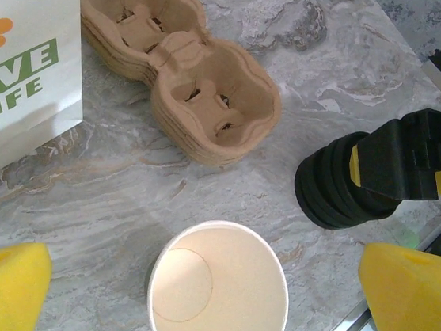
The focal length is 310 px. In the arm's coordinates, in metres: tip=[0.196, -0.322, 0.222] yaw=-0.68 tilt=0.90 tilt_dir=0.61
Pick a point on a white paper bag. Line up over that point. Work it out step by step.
White paper bag: at (6, 56)
Going straight down, the gripper lands at: (130, 271)
Gap right in the image ≈ -0.089 m
Gap up in the image ≈ 0.102 m
Image right, in the arm's axes = (cos(yaw), sin(yaw)) = (cos(-0.68), sin(-0.68)) = (0.778, -0.629)
Image up, in the arm's axes = (-sin(yaw), cos(yaw)) = (0.629, 0.778)
Move = gap right × image right + gap up × image up = -0.089 × (0.778, -0.629) + 0.102 × (0.629, 0.778) = (-0.005, 0.135) m
New position = tip + move = (0.196, -0.322) + (-0.005, 0.135) = (0.191, -0.187) m
Distance to move = √((-0.005)² + 0.135²) = 0.135 m
Lined up before the move (within 0.02 m)? 0.135 ≥ 0.02, so no
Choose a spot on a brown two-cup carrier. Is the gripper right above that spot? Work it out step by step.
Brown two-cup carrier: at (189, 87)
Going straight down, the gripper lands at: (130, 271)
Gap right in the image ≈ 0.036 m
Gap up in the image ≈ 0.163 m
Image right, in the arm's axes = (cos(yaw), sin(yaw)) = (cos(-0.68), sin(-0.68)) = (0.778, -0.629)
Image up, in the arm's axes = (-sin(yaw), cos(yaw)) = (0.629, 0.778)
Move = gap right × image right + gap up × image up = 0.036 × (0.778, -0.629) + 0.163 × (0.629, 0.778) = (0.131, 0.104) m
New position = tip + move = (0.196, -0.322) + (0.131, 0.104) = (0.327, -0.218) m
Distance to move = √(0.131² + 0.104²) = 0.167 m
Lined up (within 0.02 m)? 0.167 ≥ 0.02, so no
